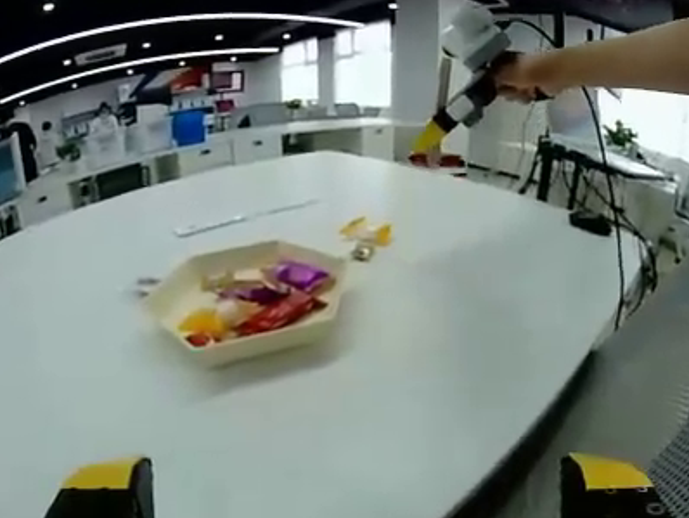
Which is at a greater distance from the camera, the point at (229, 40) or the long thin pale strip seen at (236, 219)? the point at (229, 40)
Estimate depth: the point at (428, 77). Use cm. about 397.1 cm
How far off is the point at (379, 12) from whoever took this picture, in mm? about 4857 mm
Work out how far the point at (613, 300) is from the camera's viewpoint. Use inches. about 14.8 in
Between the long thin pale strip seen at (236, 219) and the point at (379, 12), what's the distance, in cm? about 575.1 cm
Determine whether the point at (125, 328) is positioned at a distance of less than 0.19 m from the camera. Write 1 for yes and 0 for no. 0
